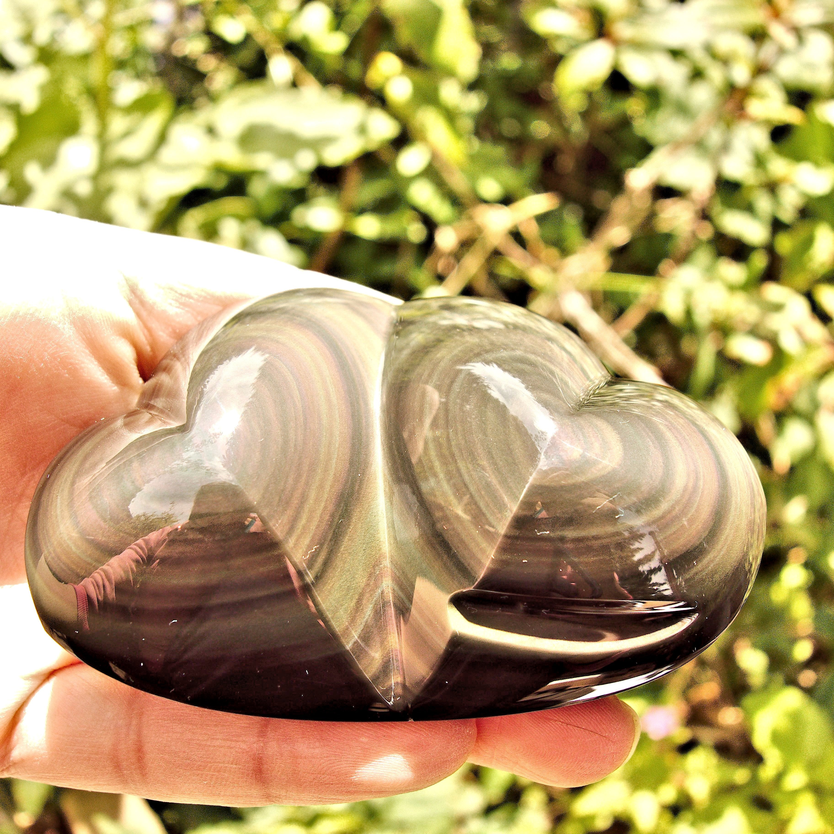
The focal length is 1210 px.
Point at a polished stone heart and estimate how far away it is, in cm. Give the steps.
Position in the image: (392, 519)
Edges: (32, 525), (762, 514)
Size in the image = sqrt((762 - 32)**2 + (525 - 514)**2) = 730 px
Actual size ~ 10.4 cm
Distance = focal length * actual size / size in the image = 1210 * 10.4 / 730 = 17.2 cm
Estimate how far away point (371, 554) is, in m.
0.17
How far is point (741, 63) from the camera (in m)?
0.25
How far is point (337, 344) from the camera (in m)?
0.18
